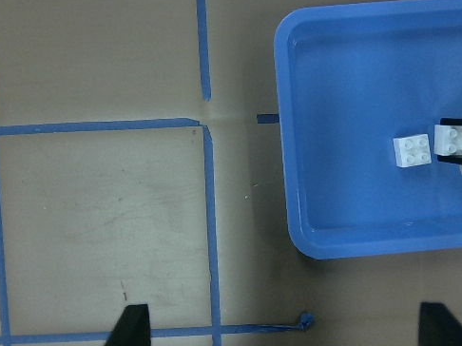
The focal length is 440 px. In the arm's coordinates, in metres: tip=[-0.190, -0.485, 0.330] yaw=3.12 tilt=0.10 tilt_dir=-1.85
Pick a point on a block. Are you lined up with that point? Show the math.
Block: pixel (412, 148)
Where the gripper would land: (258, 196)
Gap right in the picture: about 0.167 m
Gap up in the picture: about 0.052 m
Picture right, in the arm's axes = (cos(yaw), sin(yaw)) = (cos(3.12), sin(3.12)) = (-1.000, 0.022)
Picture up, in the arm's axes = (-sin(yaw), cos(yaw)) = (-0.022, -1.000)
Move = gap right * picture right + gap up * picture up = 0.167 * (-1.000, 0.022) + 0.052 * (-0.022, -1.000) = (-0.168, -0.048) m
Goal = tip + move = (-0.190, -0.485) + (-0.168, -0.048) = (-0.358, -0.533) m
Distance to move = sqrt((-0.168)^2 + (-0.048)^2) = 0.175 m
Lined up (within 0.02 m)? 0.175 >= 0.02, so no
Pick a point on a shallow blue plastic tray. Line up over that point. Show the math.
Shallow blue plastic tray: pixel (371, 72)
Where the gripper would land: (258, 196)
Gap right in the picture: about 0.128 m
Gap up in the picture: about 0.138 m
Picture right, in the arm's axes = (cos(yaw), sin(yaw)) = (cos(3.12), sin(3.12)) = (-1.000, 0.022)
Picture up, in the arm's axes = (-sin(yaw), cos(yaw)) = (-0.022, -1.000)
Move = gap right * picture right + gap up * picture up = 0.128 * (-1.000, 0.022) + 0.138 * (-0.022, -1.000) = (-0.131, -0.135) m
Goal = tip + move = (-0.190, -0.485) + (-0.131, -0.135) = (-0.321, -0.620) m
Distance to move = sqrt((-0.131)^2 + (-0.135)^2) = 0.188 m
Already lined up (within 0.02 m)? 0.188 >= 0.02, so no
